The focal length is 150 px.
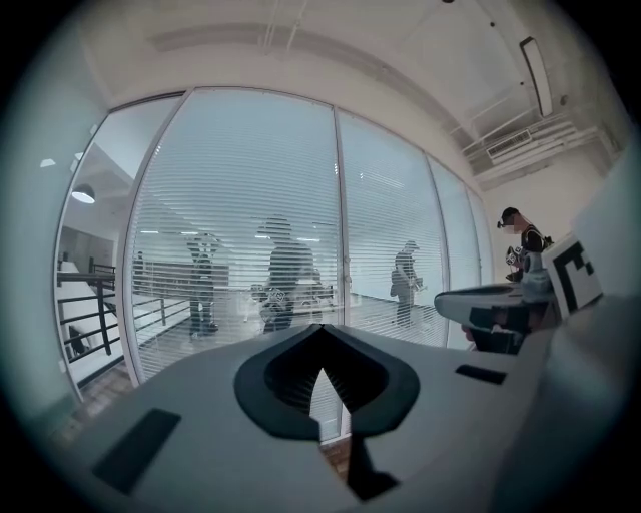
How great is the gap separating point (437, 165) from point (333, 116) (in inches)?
48.00

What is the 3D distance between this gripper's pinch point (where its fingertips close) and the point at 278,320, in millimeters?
560

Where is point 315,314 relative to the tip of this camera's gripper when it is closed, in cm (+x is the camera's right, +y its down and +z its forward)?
(-3.3, 21.5, 53.7)

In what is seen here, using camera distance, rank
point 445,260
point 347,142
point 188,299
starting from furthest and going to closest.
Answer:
1. point 445,260
2. point 347,142
3. point 188,299

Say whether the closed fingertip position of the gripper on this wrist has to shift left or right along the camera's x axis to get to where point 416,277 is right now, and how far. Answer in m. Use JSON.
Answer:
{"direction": "right", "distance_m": 0.613}

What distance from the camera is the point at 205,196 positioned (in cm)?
52.2

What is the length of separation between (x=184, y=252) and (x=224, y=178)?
1.167 feet

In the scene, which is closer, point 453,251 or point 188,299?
point 188,299

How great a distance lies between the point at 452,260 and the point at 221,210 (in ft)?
5.465

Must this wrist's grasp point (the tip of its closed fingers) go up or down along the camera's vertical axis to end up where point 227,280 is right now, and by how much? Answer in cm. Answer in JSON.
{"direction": "down", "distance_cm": 4.9}

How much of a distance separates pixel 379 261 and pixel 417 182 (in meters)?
0.798

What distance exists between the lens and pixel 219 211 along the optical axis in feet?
1.783

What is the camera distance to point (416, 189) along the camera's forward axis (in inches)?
39.94

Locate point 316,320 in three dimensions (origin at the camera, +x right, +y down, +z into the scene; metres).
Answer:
(-0.021, 0.297, 0.644)

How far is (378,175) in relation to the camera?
0.885 metres

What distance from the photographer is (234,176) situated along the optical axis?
1.890 feet

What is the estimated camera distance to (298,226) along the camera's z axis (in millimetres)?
671

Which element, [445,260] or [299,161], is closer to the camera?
[299,161]

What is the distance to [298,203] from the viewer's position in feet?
2.227

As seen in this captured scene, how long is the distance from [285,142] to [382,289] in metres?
0.948

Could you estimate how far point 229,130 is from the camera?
1.883ft

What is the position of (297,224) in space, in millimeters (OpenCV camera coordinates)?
(-107, -132, 669)

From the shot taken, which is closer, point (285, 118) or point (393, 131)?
point (285, 118)

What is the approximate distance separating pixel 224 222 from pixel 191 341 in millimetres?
504

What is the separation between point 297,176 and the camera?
69.0cm

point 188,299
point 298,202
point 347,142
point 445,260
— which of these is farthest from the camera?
point 445,260

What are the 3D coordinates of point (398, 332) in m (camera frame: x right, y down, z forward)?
(0.461, 0.472, 0.797)
